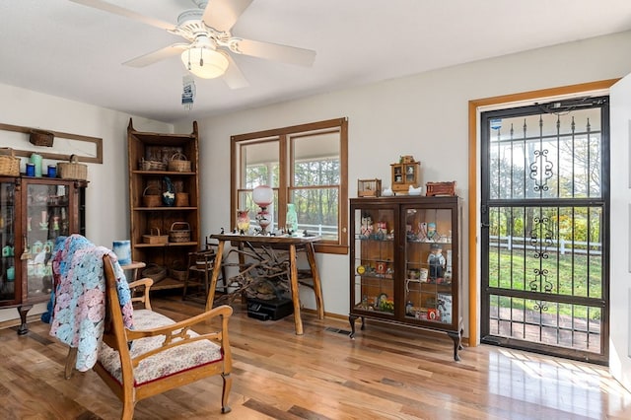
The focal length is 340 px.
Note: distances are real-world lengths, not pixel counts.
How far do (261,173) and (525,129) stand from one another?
2.91m

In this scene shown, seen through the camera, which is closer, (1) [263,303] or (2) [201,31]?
(2) [201,31]

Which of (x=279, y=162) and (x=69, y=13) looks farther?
(x=279, y=162)

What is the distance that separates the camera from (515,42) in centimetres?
265

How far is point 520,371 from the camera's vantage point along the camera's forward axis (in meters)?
2.53

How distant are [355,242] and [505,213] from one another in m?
1.35

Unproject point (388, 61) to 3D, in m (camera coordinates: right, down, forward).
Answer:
(0.64, -1.29, 2.99)

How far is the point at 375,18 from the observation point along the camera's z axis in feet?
7.57

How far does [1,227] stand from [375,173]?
3691mm

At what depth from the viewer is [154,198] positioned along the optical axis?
4566 mm

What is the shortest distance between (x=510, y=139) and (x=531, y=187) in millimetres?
459

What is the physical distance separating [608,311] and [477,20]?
92.9 inches

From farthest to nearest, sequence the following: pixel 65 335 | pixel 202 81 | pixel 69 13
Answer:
1. pixel 202 81
2. pixel 69 13
3. pixel 65 335

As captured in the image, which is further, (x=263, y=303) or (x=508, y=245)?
(x=263, y=303)

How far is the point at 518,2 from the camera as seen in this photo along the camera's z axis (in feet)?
6.96

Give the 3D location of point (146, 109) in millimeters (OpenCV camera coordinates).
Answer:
(-2189, -1296, 4438)

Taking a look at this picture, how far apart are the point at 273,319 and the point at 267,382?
1.26 m

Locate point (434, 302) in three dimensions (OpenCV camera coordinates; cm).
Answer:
(101, 79, 292)

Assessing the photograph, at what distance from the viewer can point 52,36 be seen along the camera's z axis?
2537 mm

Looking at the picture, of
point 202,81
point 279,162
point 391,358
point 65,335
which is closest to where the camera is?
point 65,335

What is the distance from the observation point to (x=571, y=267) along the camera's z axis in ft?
9.11

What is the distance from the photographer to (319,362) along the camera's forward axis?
269 centimetres

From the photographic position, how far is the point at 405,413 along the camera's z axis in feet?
6.59
